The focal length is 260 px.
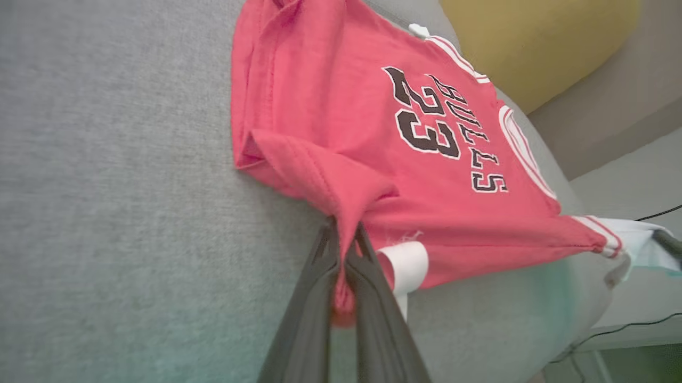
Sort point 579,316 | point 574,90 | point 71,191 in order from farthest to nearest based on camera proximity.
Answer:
point 574,90
point 579,316
point 71,191

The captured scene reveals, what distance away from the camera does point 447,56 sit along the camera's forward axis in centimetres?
36.1

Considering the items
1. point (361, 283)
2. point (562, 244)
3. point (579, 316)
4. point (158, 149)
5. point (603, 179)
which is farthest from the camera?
point (603, 179)

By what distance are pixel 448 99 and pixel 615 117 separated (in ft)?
2.384

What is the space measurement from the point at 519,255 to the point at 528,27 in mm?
705

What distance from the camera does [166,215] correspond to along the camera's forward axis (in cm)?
10.8

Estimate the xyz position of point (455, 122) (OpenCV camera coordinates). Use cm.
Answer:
(12.4, -8.8, 28.2)

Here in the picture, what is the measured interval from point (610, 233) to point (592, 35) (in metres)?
0.678

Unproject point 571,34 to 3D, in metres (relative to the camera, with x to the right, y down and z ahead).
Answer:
(0.547, -0.403, 0.587)

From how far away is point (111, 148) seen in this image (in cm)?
10.6

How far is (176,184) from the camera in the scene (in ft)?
0.375

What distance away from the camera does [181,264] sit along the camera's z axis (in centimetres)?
10.5

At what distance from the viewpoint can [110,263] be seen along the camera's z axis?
0.094 metres

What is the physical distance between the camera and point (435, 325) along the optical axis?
166mm

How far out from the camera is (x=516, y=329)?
21.6cm

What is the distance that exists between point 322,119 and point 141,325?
5.47 inches

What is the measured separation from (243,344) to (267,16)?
0.667 ft

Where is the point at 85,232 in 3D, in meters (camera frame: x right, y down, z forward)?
(-0.095, 0.011, 0.092)

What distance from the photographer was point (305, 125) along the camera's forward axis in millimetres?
156

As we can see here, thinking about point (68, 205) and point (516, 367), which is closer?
point (68, 205)

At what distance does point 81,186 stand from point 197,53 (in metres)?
0.097

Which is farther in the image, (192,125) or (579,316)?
(579,316)
